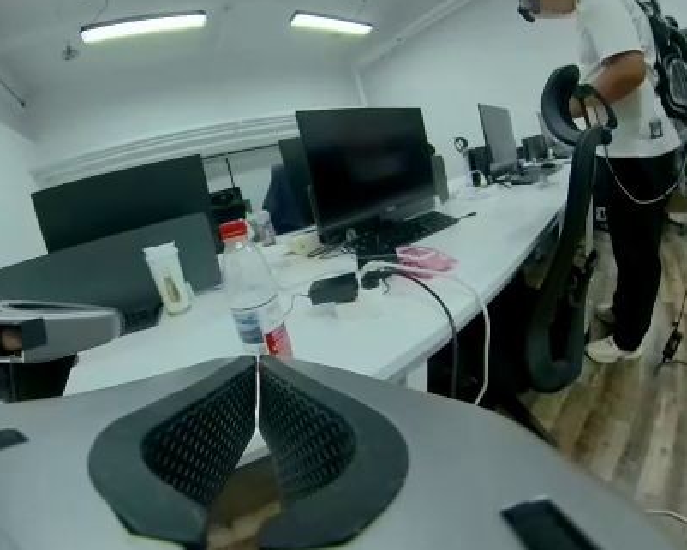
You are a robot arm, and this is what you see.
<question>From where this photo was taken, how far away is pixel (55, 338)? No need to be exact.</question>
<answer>It's 0.1 meters away.</answer>
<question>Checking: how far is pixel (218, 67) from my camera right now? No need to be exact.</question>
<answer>I'd estimate 2.4 meters.</answer>
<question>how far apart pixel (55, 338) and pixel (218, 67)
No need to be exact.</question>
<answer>approx 3.8 meters</answer>
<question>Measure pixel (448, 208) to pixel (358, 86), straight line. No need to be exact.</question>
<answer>Looks like 3.7 meters.</answer>
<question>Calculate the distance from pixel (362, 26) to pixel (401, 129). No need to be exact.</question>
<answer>Close to 2.8 meters.</answer>
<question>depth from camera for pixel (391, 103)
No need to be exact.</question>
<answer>Roughly 3.5 meters.</answer>
